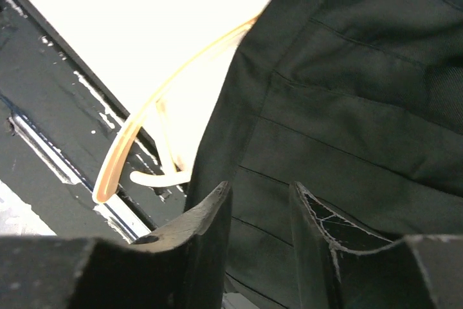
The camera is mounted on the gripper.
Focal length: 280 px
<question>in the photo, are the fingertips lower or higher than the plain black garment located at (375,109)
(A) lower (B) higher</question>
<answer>(A) lower</answer>
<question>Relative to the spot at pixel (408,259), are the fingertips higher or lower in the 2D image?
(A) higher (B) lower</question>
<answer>(A) higher</answer>
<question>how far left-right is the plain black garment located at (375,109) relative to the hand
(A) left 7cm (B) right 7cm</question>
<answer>(B) right 7cm</answer>
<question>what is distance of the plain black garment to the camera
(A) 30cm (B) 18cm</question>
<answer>(B) 18cm</answer>
